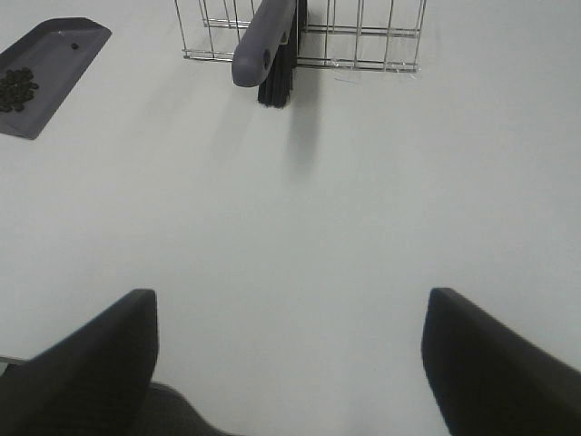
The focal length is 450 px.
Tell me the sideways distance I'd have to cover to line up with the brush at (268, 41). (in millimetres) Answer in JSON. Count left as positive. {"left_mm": 13}
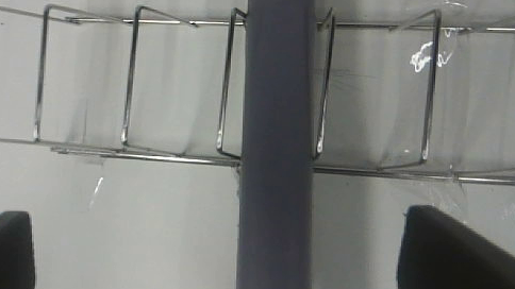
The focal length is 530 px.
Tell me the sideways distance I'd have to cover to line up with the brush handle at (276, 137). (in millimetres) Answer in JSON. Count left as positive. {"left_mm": -28}
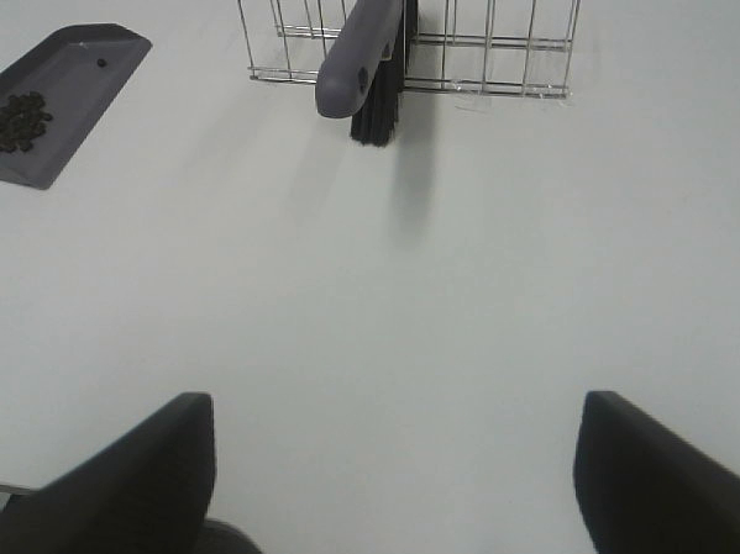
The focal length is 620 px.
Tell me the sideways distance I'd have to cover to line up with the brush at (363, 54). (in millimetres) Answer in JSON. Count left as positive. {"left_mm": 13}
